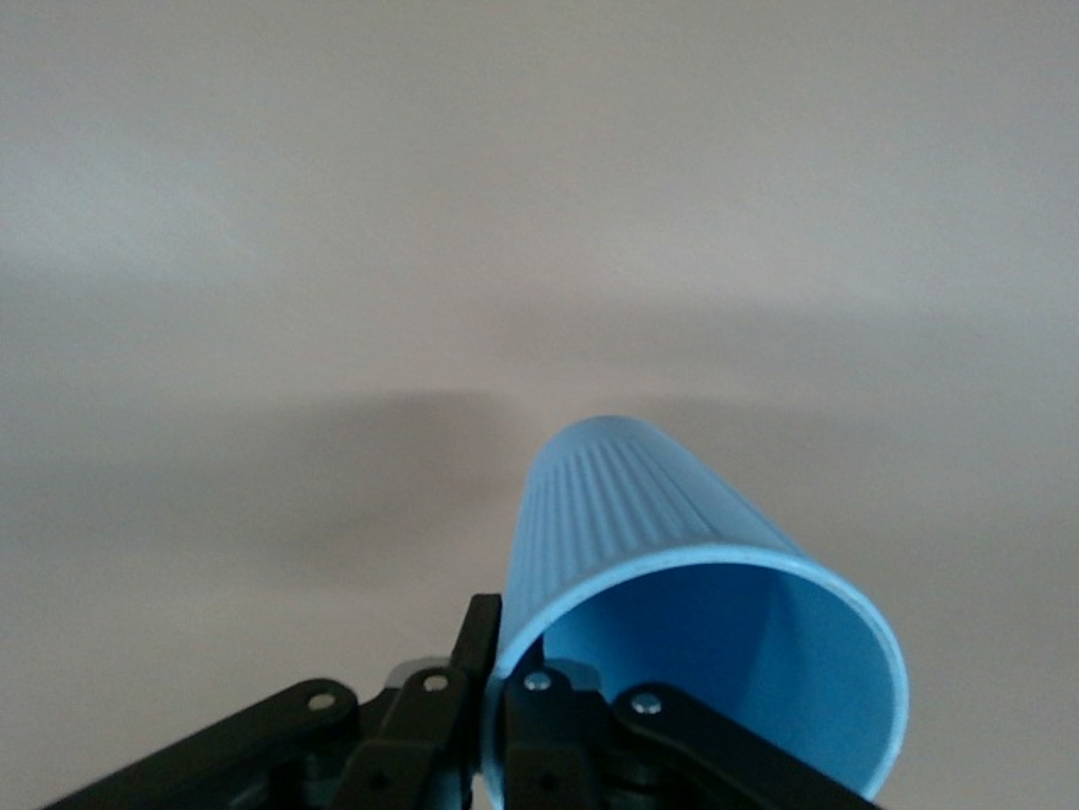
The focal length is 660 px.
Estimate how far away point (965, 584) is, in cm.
34.2
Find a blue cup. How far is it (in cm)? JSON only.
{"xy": [769, 633], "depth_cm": 17.2}
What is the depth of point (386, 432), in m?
0.288
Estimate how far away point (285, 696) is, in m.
0.113
